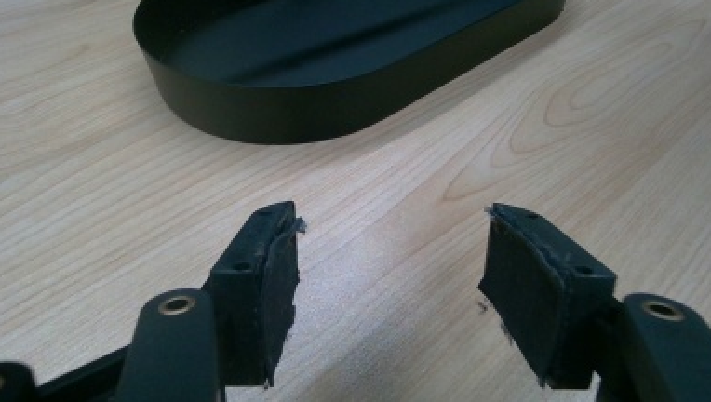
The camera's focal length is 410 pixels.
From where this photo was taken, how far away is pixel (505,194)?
16.9 centimetres
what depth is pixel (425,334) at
12.9 centimetres
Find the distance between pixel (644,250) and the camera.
15.1 centimetres
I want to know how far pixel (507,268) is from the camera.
9.1 centimetres
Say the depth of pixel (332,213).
16.2 centimetres
